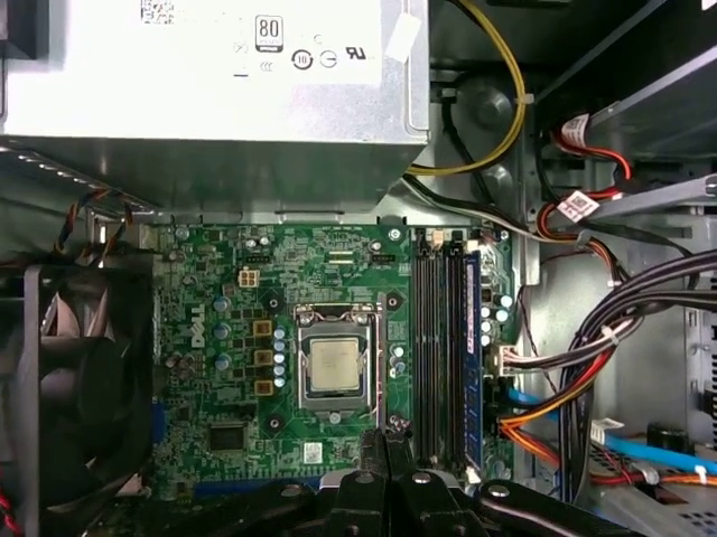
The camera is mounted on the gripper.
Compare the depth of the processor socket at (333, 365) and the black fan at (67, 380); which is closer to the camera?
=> The black fan
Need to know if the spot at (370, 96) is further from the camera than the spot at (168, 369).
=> No
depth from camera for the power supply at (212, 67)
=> Approximately 13.7cm
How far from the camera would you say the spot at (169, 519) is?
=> Approximately 23.2cm
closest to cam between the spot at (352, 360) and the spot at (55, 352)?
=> The spot at (55, 352)
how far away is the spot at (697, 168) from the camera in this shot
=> Approximately 30.8cm
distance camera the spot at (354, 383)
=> Approximately 27.5cm
